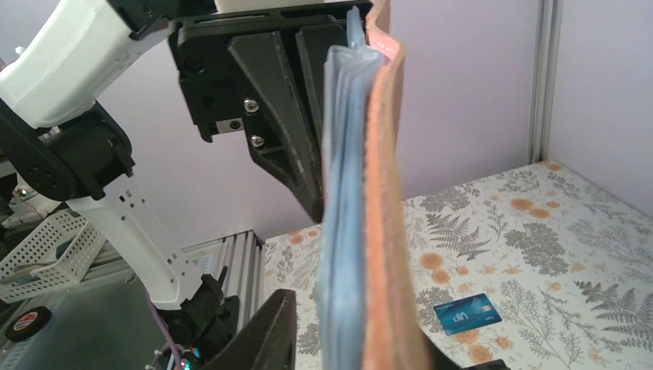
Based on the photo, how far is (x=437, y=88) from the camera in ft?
2.305

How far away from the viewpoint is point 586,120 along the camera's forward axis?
0.649 metres

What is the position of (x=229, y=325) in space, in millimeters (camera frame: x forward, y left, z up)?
(576, 172, -241)

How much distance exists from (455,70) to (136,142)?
0.683 m

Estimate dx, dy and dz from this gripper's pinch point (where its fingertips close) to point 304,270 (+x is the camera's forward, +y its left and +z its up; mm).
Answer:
(577, 49, -133)

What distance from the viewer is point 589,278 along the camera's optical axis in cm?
50.3

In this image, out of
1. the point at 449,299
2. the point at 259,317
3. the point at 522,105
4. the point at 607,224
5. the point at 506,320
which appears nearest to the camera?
the point at 259,317

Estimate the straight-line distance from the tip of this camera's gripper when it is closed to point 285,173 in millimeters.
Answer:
69

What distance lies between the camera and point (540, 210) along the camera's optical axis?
649 millimetres

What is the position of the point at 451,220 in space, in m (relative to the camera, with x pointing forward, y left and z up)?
(0.686, -0.257, -0.068)

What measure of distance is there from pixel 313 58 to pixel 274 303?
3.88 inches

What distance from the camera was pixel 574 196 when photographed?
2.147ft

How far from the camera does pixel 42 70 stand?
0.286 metres

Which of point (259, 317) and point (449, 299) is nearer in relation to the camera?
point (259, 317)

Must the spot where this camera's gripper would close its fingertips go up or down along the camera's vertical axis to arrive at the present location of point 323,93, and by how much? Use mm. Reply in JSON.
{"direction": "up", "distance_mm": 71}

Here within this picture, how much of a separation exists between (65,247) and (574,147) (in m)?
1.335

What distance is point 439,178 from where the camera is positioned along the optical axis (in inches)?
31.93

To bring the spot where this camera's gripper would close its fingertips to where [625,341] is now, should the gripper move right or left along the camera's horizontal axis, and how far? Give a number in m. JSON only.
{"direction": "right", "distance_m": 0.380}

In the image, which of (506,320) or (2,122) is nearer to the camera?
(2,122)

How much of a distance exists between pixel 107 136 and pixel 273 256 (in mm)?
434

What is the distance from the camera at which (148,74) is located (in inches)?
24.49

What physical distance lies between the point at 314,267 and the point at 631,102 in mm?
630

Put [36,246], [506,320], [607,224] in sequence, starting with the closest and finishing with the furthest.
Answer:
[506,320] → [607,224] → [36,246]

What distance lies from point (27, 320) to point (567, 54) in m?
1.266

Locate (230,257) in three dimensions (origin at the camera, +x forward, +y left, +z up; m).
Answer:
(0.762, 0.225, -0.159)

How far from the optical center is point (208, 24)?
5.56 inches

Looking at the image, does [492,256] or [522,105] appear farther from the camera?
[522,105]
